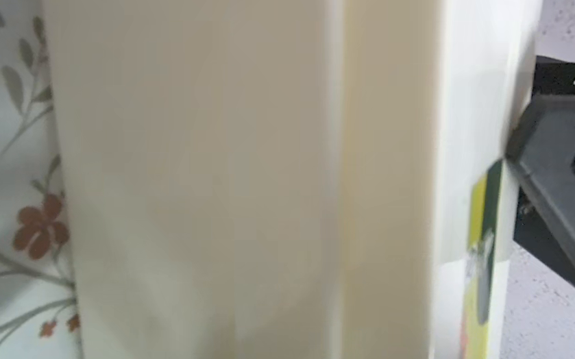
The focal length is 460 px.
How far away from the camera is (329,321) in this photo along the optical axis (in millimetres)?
77

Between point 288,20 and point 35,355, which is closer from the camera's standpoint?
point 288,20

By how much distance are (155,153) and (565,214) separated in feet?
0.29

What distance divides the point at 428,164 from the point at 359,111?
0.01 m

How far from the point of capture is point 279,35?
0.07 metres

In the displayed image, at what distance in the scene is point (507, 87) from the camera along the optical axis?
0.09 meters

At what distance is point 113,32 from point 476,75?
0.07 metres

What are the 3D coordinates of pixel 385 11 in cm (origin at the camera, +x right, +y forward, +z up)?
(1.3, 5.8, 2.1)

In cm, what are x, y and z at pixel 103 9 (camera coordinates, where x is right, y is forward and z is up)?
(-3.4, 8.8, 3.0)

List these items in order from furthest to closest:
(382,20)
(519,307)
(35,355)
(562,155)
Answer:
(519,307)
(35,355)
(562,155)
(382,20)

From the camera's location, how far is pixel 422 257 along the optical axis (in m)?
0.07

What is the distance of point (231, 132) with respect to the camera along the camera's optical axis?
77 millimetres

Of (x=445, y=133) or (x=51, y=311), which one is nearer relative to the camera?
(x=445, y=133)

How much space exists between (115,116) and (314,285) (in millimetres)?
51

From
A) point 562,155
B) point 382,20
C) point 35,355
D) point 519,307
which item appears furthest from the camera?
point 519,307

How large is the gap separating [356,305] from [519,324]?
1.895 feet

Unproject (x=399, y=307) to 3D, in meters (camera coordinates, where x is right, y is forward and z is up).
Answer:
(0.017, 0.071, -0.018)

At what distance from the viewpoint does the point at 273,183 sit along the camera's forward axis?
7.5 centimetres

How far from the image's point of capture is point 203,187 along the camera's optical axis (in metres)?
0.09

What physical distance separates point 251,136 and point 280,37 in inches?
0.64

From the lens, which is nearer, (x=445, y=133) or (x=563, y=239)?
(x=445, y=133)

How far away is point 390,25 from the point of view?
5.8 cm

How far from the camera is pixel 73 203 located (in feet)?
0.36
